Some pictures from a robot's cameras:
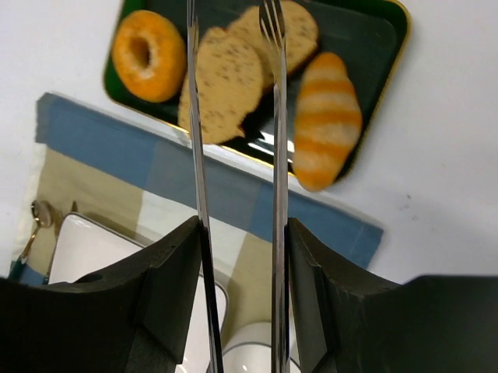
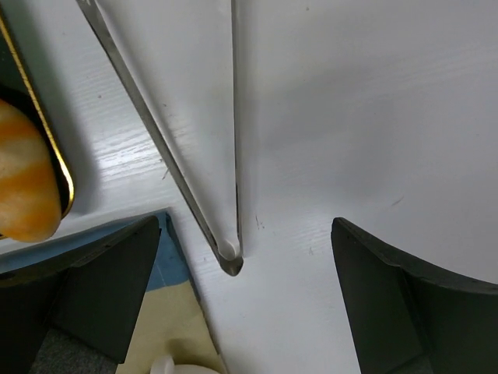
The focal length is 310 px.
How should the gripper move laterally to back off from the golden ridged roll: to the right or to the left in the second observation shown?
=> right
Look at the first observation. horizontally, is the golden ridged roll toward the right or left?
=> right
